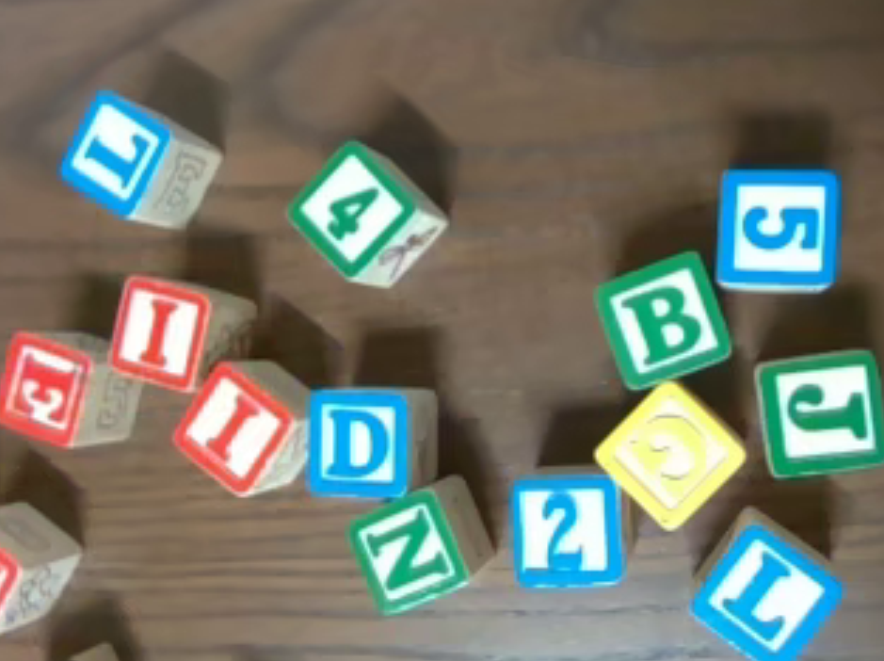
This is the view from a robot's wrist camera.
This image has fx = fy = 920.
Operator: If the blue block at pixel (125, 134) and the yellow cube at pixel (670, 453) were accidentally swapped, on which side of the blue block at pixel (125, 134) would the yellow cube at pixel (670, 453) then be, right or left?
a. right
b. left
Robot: b. left
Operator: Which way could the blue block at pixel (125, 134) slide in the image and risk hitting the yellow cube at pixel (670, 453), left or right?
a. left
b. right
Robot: b. right
